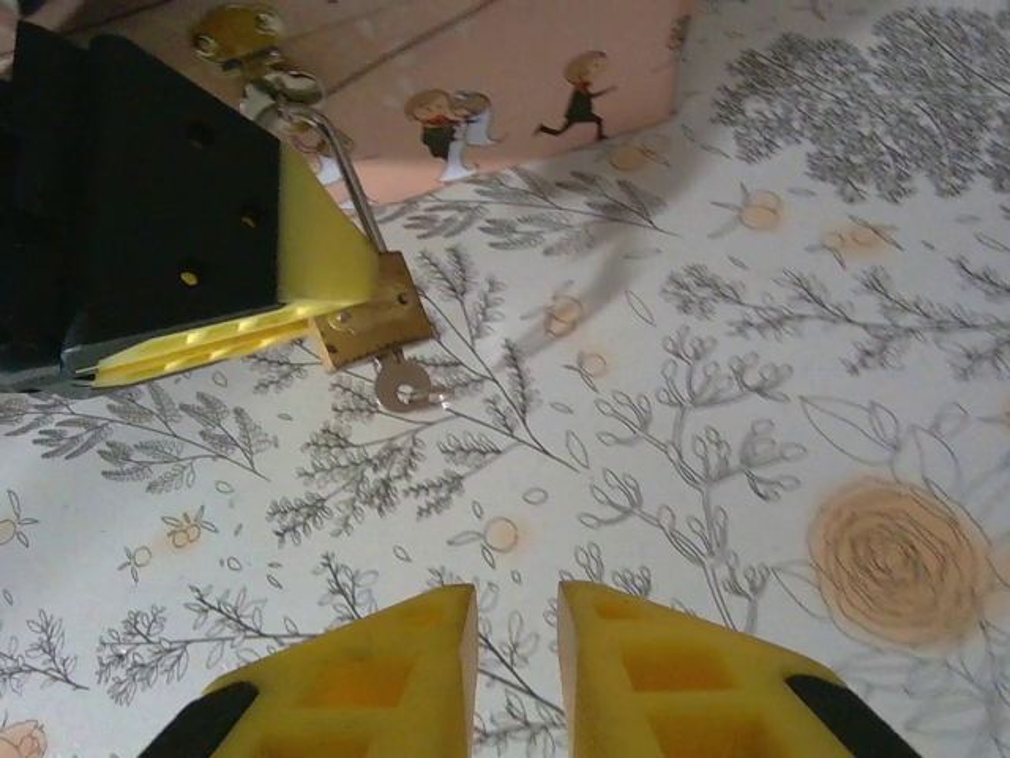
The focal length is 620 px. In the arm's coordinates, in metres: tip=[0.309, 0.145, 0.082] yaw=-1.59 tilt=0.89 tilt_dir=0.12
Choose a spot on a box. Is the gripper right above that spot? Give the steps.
Box: at (447, 90)
Going straight down, the gripper lands at: (563, 634)
Offset right in the picture: about -0.021 m
Offset up in the picture: about 0.142 m
Picture right, in the arm's axes = (cos(yaw), sin(yaw)) = (cos(-1.59), sin(-1.59)) = (-0.019, -1.000)
Picture up, in the arm's axes = (-sin(yaw), cos(yaw)) = (1.000, -0.019)
Move = offset right * picture right + offset up * picture up = -0.021 * (-0.019, -1.000) + 0.142 * (1.000, -0.019) = (0.142, 0.018) m
Target = tip + move = (0.309, 0.145) + (0.142, 0.018) = (0.451, 0.163) m
Length of the move = sqrt(0.142^2 + 0.018^2) = 0.143 m
Lined up (within 0.02 m)? 0.143 >= 0.02, so no
